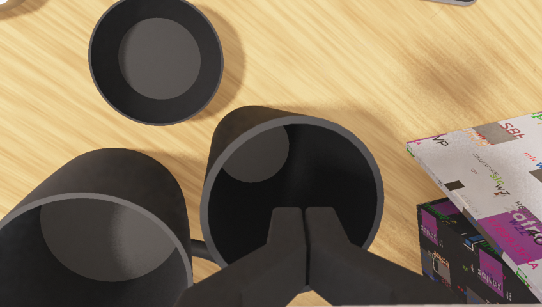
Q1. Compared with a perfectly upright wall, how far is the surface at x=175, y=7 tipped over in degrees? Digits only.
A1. 22

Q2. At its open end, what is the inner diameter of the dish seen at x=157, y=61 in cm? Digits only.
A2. 6.6

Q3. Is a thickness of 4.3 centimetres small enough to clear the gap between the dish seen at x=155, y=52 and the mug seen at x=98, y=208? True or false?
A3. False.

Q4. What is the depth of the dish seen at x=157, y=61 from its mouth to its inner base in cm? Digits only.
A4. 2.5

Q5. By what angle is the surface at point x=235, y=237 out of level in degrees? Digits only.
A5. 84

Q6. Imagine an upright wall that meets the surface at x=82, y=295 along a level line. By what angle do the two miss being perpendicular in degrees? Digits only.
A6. 88

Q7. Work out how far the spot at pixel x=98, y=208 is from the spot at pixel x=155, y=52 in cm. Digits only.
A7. 9.7

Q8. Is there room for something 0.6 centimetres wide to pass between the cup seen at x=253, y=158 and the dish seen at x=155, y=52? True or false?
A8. True.

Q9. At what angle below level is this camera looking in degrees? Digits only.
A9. 72

